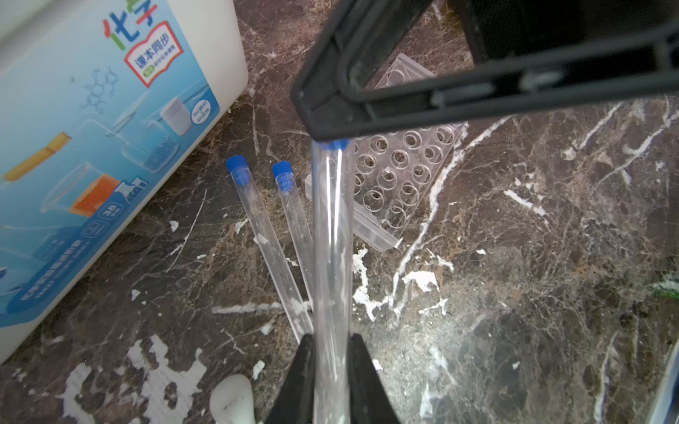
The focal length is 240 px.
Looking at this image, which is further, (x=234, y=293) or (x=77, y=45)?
(x=234, y=293)

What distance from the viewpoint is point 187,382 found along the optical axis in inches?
6.44

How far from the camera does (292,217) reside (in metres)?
0.192

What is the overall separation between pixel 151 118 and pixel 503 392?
29.5 cm

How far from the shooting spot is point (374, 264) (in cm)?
19.1

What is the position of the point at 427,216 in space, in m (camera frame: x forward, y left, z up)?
(0.203, -0.082, -0.004)

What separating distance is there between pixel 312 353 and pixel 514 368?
0.187m

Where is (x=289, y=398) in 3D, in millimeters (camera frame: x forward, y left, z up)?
(64, 11, -47)

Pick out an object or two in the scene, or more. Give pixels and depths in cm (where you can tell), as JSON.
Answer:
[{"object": "tabletop", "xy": [532, 257], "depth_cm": 20.1}, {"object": "clear plastic rack", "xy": [401, 173]}, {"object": "held test tube", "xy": [331, 237]}]

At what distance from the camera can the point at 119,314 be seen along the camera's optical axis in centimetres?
17.1

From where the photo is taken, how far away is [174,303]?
17.5cm

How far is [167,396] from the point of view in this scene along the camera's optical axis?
0.161 metres

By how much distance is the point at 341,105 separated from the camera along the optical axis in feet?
0.197

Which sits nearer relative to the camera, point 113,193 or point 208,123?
point 113,193

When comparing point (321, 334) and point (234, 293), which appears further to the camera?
point (234, 293)

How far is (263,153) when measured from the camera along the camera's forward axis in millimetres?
207

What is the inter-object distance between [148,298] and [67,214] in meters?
0.073

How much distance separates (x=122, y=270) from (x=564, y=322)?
0.345m
